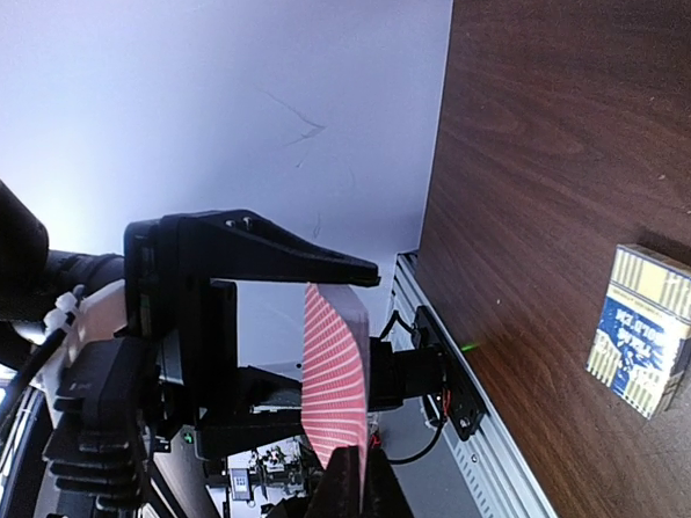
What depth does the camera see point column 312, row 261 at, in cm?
The camera is 15.0 cm from point column 312, row 261.
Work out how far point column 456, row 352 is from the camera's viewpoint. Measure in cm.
46.7 cm or so.
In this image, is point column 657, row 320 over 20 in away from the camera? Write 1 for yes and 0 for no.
0
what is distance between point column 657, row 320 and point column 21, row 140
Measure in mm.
Estimated: 731 mm.
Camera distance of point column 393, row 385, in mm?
Its depth is about 442 mm.
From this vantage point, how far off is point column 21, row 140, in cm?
42.4 cm, roughly.
